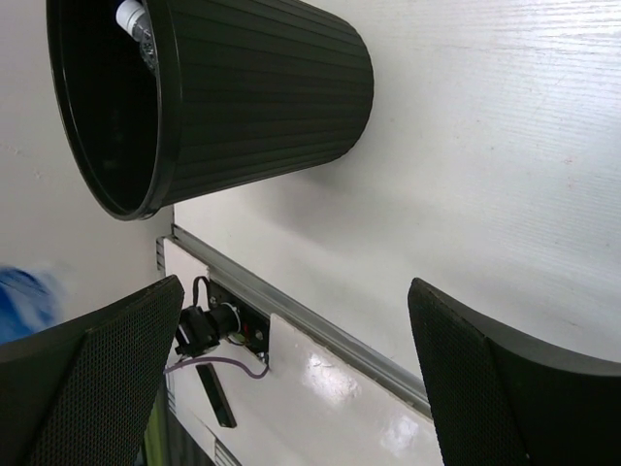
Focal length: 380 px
Prompt: The spot at pixel (522, 23) is further than the spot at pixel (154, 343) by how much?
A. 33.2 centimetres B. 20.1 centimetres C. 54.7 centimetres D. 90.3 centimetres
Response: B

Prompt: Which of the spot at pixel (390, 231) and the spot at pixel (550, 57) is at the front, depth-wise?
A. the spot at pixel (550, 57) B. the spot at pixel (390, 231)
Response: A

Prompt: Report the point-to-point distance between the spot at pixel (154, 343) and the bin @ (262, 96).
A. 41.9 centimetres B. 25.1 centimetres C. 70.1 centimetres D. 117.1 centimetres
Response: B

Prompt: Determine the distance from the spot at pixel (303, 222) to the spot at pixel (522, 23).
A. 92.1 centimetres B. 57.1 centimetres C. 21.9 centimetres D. 35.4 centimetres
Response: D

Prompt: Estimate the distance between the camera and the bin @ (262, 96).
A. 32.0 centimetres B. 15.8 centimetres C. 7.8 centimetres
Response: A

Prompt: Please report the distance between the lens and the spot at pixel (415, 51).
A. 18.0 centimetres B. 39.4 centimetres C. 8.2 centimetres
Response: B

